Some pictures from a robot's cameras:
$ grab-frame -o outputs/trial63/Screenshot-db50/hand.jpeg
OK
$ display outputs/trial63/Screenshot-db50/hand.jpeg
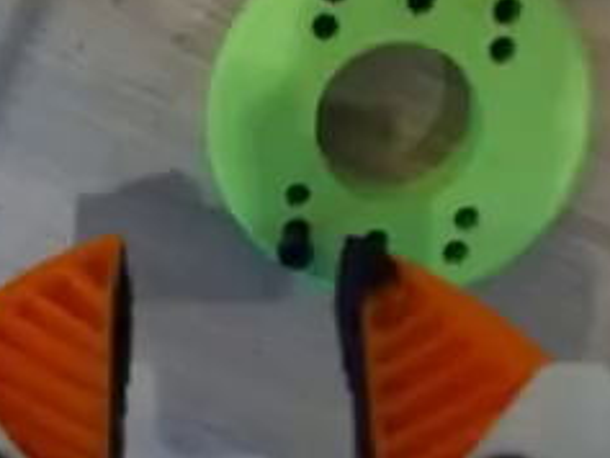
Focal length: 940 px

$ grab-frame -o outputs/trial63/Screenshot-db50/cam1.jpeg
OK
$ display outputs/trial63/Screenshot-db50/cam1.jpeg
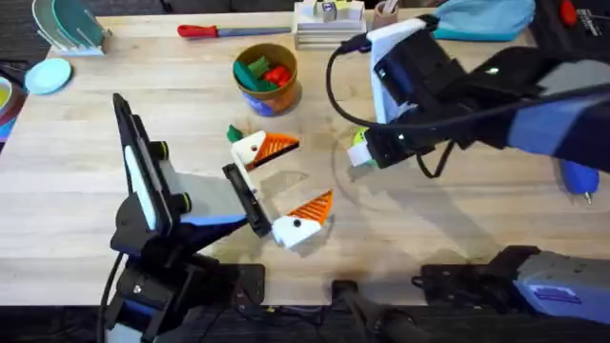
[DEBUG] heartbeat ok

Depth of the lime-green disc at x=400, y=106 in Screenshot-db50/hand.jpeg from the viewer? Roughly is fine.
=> 0.24 m
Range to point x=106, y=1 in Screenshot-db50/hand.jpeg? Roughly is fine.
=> 0.23 m
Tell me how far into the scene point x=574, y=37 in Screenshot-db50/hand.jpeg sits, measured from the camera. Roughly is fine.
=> 0.21 m
